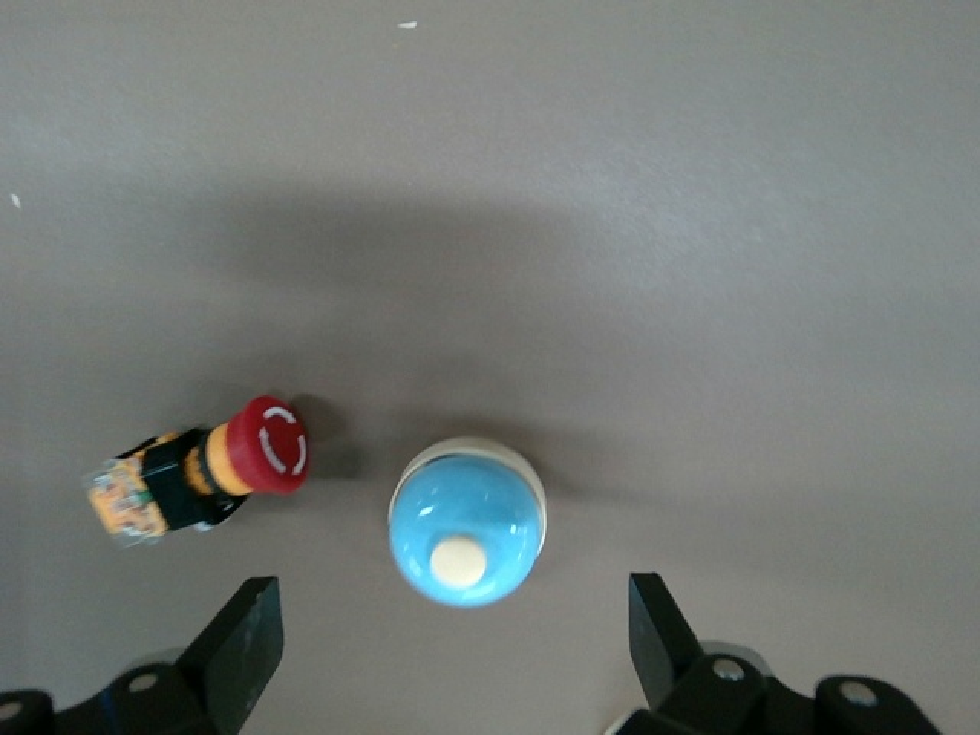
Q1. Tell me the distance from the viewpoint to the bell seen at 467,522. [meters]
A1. ~0.213 m

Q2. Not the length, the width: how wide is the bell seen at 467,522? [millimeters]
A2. ~61 mm

